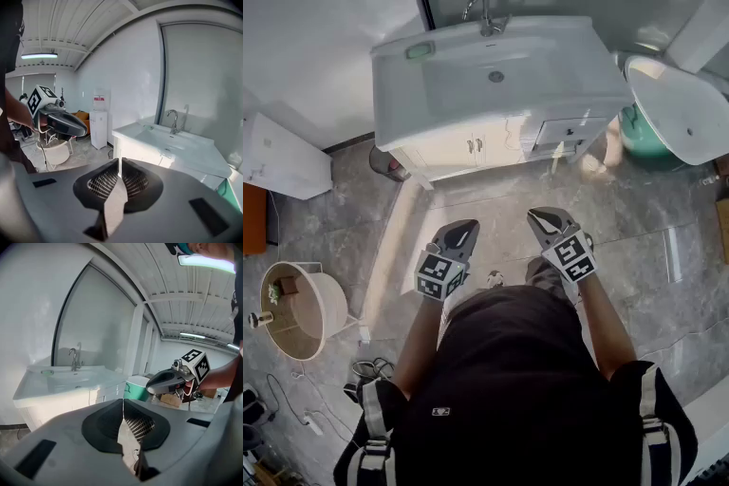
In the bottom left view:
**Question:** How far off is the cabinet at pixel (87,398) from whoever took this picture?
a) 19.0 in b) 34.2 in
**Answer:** a) 19.0 in

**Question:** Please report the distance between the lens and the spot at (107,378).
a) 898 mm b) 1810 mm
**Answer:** a) 898 mm

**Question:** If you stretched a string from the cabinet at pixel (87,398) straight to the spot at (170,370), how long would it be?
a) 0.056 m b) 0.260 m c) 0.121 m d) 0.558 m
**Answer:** d) 0.558 m

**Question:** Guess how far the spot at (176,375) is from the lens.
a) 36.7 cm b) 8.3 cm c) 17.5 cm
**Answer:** c) 17.5 cm

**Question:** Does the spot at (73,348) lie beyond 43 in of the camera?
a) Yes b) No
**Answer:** b) No

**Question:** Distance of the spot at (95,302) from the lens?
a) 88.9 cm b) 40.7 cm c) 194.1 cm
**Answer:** a) 88.9 cm

